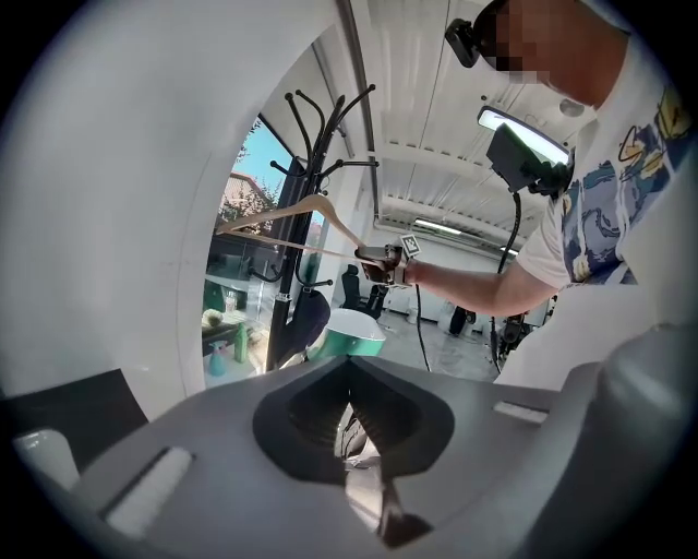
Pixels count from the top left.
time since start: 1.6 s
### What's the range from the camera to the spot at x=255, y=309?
1.24 meters

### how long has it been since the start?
1.6 seconds

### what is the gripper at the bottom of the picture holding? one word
nothing

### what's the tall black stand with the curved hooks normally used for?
hanging up coats and clothes

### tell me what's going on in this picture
a person in a patterned t-shirt reaches an arm out by a wooden hanger and a dark coat stand, in a bright room with a gripper in the foreground.

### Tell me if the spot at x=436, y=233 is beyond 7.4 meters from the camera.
no

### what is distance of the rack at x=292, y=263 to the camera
0.46 meters

